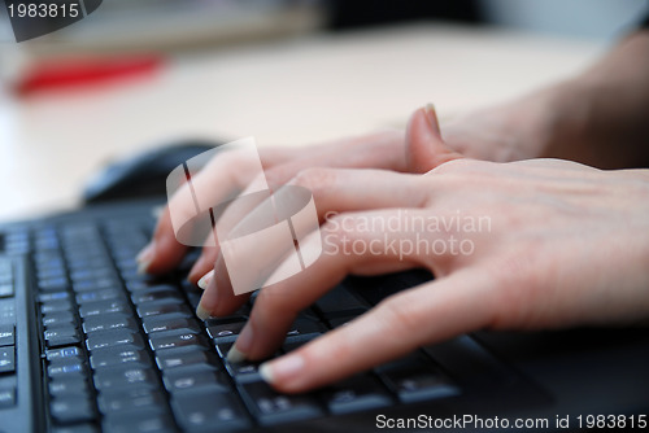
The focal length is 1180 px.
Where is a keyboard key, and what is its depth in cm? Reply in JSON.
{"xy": [417, 379], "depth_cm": 31.5}
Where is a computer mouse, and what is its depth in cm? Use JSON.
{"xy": [142, 173], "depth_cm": 51.9}
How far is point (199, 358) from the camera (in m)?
0.336
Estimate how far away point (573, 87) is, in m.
0.523
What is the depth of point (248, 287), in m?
0.361
